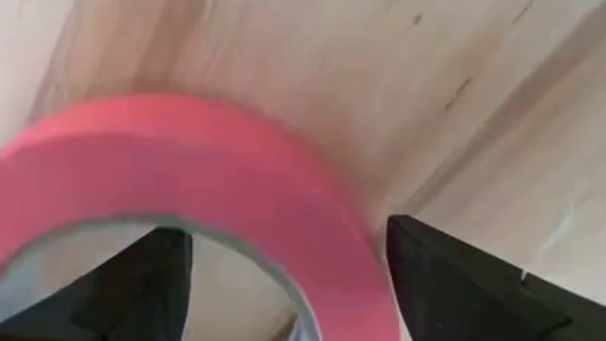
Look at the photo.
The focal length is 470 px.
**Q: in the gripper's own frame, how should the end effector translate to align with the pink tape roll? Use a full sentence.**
Move 0.028 m left and 0.024 m up to align with the pink tape roll.

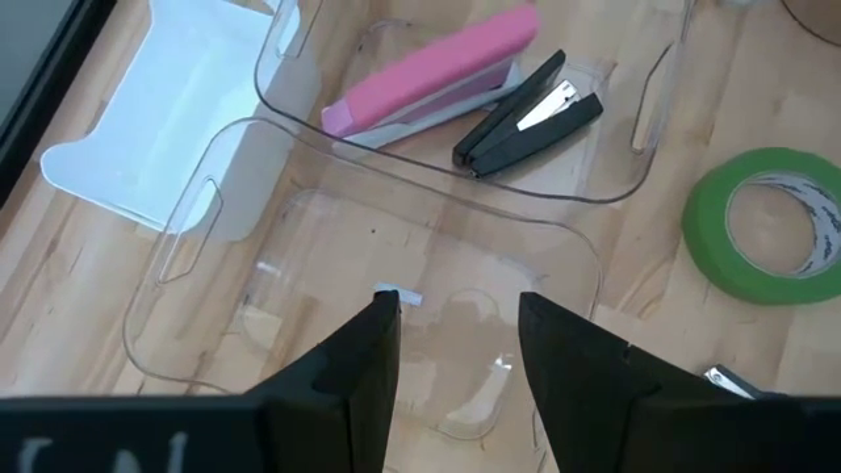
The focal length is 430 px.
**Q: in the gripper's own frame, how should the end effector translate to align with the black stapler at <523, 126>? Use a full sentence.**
Move 0.073 m right and 0.023 m up to align with the black stapler at <523, 126>.

